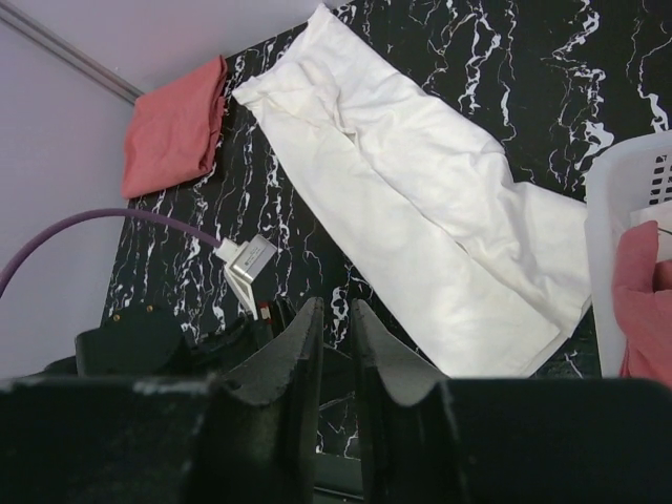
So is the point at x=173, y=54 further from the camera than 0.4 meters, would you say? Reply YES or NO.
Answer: YES.
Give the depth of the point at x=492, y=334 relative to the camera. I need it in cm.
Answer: 42.1 centimeters.
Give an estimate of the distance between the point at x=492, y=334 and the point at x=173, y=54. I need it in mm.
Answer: 817 millimeters.
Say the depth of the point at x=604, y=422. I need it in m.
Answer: 0.032 meters.
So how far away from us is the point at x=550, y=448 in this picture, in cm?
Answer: 3.1 centimeters.
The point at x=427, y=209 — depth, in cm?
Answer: 49.7 centimeters.
